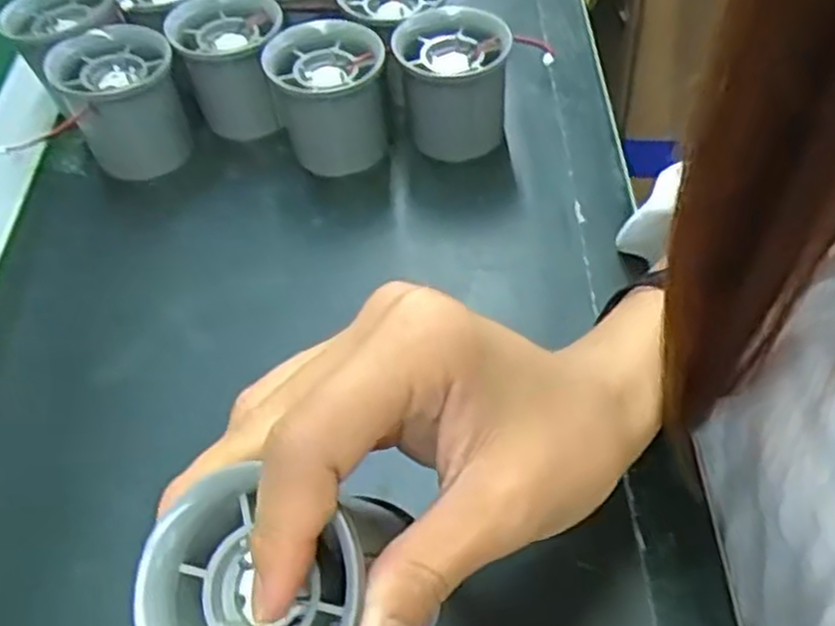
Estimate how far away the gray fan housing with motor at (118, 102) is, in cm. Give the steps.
Endpoints: (91, 29), (165, 176)
Real span ≈ 8.0 cm
Apparent span = sqrt((165 - 91)^2 + (176 - 29)^2) = 165 px
Focal length ≈ 780 px
Depth = focal length * real span / apparent span = 780 * 8.0 / 165 = 37.8 cm
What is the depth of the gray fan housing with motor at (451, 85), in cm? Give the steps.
Endpoints: (451, 4), (451, 164)
Real span ≈ 7.9 cm
Apparent span = 164 - 4 = 160 px
Depth = focal length * real span / apparent span = 780 * 7.9 / 160 = 38.5 cm
